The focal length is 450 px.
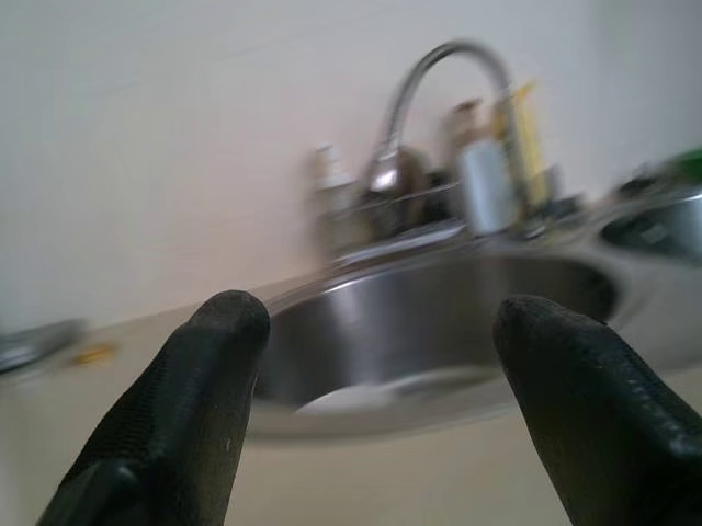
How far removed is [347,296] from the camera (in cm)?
59.4

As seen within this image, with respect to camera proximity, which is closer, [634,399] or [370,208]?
[634,399]

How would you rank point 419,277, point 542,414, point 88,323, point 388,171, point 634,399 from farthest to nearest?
1. point 88,323
2. point 419,277
3. point 388,171
4. point 542,414
5. point 634,399

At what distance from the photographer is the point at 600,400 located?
0.214 feet

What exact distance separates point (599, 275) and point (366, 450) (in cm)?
31.2

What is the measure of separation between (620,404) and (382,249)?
0.567m

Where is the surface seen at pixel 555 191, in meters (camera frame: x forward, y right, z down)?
(0.680, 0.307, -0.110)

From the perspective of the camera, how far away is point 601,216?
2.002 feet

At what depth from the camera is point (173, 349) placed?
0.073m

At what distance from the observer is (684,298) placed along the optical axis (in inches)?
11.40

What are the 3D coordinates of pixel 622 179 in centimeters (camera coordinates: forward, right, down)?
(69.4, 41.9, -13.2)

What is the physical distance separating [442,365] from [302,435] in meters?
0.399

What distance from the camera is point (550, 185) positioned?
0.684m

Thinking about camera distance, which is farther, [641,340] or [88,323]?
[88,323]

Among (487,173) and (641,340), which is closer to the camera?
(641,340)

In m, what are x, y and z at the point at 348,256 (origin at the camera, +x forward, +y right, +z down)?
(0.628, -0.008, -0.009)

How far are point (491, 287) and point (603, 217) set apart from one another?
192 millimetres

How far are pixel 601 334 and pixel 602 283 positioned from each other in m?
0.373

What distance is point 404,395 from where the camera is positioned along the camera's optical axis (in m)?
0.575

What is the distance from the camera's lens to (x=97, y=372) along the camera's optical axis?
45.8 cm

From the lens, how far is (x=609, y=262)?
0.413 m

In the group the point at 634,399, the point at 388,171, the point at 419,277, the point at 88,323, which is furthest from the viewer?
the point at 88,323

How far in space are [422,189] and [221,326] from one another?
0.550m
